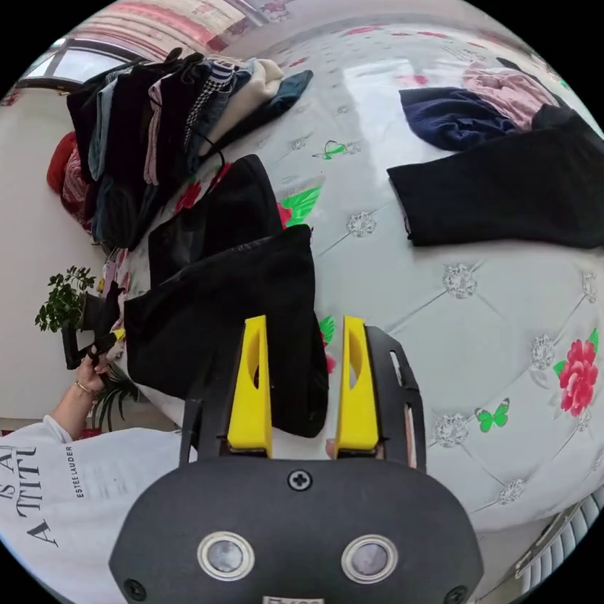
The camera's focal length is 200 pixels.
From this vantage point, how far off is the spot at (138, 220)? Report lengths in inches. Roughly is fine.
roughly 29 inches

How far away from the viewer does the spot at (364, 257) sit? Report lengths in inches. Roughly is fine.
roughly 10 inches

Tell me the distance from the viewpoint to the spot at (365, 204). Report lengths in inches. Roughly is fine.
roughly 10 inches

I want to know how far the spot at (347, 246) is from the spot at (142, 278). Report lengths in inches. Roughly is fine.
roughly 33 inches

